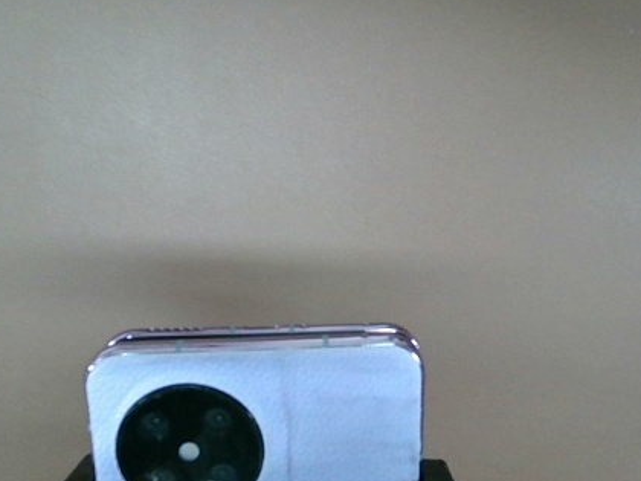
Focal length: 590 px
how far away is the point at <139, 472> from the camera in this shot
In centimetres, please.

12.8 cm

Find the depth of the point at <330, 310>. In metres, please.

0.386 m

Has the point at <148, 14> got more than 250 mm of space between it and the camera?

Yep

